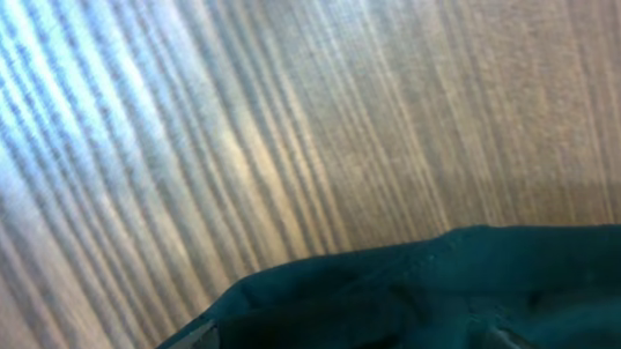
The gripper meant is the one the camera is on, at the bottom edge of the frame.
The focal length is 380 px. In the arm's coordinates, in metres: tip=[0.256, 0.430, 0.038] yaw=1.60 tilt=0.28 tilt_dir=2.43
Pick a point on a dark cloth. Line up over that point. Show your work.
Dark cloth: at (354, 328)
Where the gripper would land: (340, 282)
Gap right in the picture ≈ 0.004 m
Gap up in the picture ≈ -0.016 m
Picture right, in the arm's axes = (cos(yaw), sin(yaw)) = (cos(1.60), sin(1.60)) = (-0.029, 1.000)
Picture up, in the arm's axes = (-sin(yaw), cos(yaw)) = (-1.000, -0.029)
Move = gap right × picture right + gap up × picture up = 0.004 × (-0.029, 1.000) + (-0.016) × (-1.000, -0.029) = (0.016, 0.004) m
New position = tip + move = (0.256, 0.430) + (0.016, 0.004) = (0.272, 0.434) m
Length of the move = √(0.016² + 0.004²) = 0.016 m
Lined up to begin with (within 0.02 m)? 0.016 < 0.02, so yes
